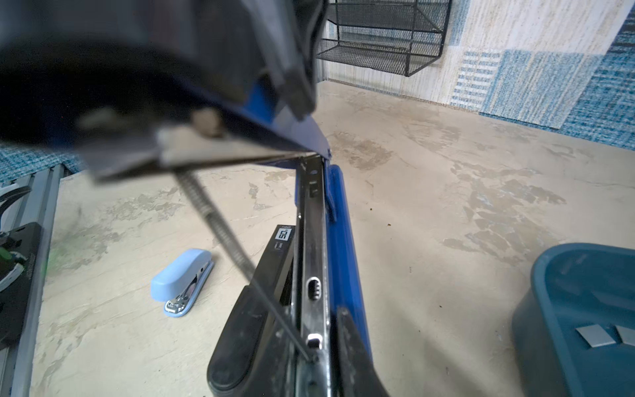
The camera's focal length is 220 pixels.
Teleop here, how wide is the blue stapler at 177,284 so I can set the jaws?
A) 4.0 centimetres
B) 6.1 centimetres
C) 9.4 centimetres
A)
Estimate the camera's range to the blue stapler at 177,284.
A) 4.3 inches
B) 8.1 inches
B)
